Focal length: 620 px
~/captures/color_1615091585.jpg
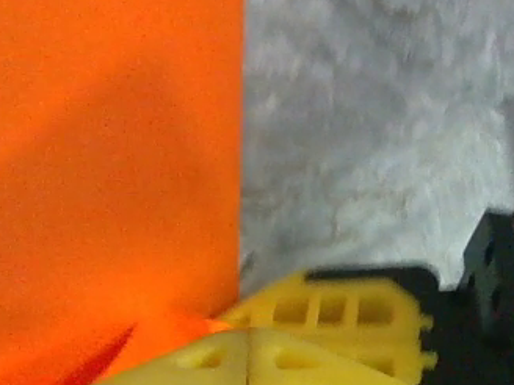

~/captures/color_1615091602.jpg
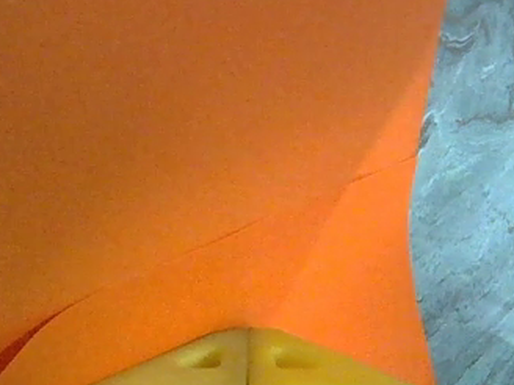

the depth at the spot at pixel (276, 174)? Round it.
Maybe 9 cm.
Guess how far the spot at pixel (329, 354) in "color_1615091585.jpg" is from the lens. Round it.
8 cm, roughly.
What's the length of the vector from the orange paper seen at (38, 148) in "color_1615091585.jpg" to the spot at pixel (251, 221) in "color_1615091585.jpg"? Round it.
Roughly 8 cm.
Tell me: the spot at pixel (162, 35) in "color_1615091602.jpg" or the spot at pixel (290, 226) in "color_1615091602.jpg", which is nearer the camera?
The nearer one is the spot at pixel (162, 35) in "color_1615091602.jpg".
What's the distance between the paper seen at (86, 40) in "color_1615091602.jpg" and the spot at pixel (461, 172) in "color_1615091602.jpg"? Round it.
I'd say 11 cm.
